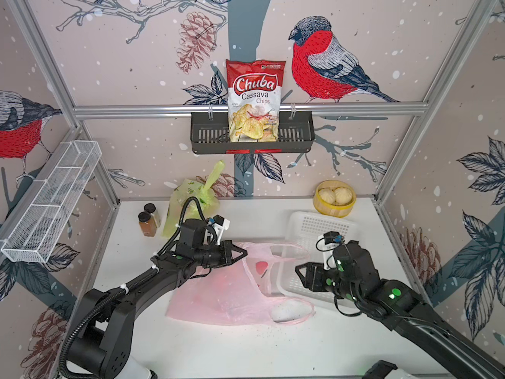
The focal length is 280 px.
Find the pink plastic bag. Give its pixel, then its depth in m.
(235, 292), 0.875 m
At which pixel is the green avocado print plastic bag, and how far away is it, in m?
(188, 188), 0.985 m
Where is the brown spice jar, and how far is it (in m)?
(148, 225), 1.058 m
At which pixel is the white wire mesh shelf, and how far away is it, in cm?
(80, 155), 94.3 cm
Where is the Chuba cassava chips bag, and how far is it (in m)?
(253, 114), 0.867 m
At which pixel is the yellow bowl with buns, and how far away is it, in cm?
(332, 198), 115.2 cm
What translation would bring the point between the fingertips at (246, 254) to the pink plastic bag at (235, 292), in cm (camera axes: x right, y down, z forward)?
-3.4, 12.4, 3.4
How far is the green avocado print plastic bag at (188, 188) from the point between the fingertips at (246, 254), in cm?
32.8
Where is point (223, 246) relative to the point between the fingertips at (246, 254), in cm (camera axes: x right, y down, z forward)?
-6.7, -3.0, -8.0
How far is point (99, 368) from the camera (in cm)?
43.8
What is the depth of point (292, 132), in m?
0.956
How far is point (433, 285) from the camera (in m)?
0.961
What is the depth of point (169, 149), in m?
1.102
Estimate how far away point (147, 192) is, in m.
1.242
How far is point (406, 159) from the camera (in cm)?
108.8
